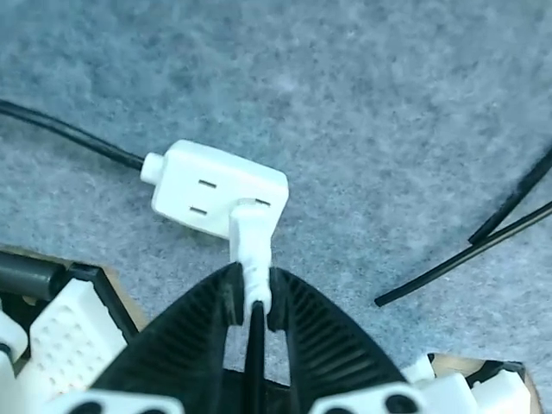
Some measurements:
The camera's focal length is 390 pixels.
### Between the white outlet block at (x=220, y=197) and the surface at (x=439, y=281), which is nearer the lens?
the white outlet block at (x=220, y=197)

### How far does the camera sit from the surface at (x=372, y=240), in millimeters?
172 mm

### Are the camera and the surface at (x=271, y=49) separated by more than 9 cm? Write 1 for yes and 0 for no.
1

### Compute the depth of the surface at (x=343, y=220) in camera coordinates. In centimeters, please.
16.6 cm

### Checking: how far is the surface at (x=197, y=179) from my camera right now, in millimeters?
143 mm

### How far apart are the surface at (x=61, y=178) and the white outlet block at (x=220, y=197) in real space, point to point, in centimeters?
6.2 cm

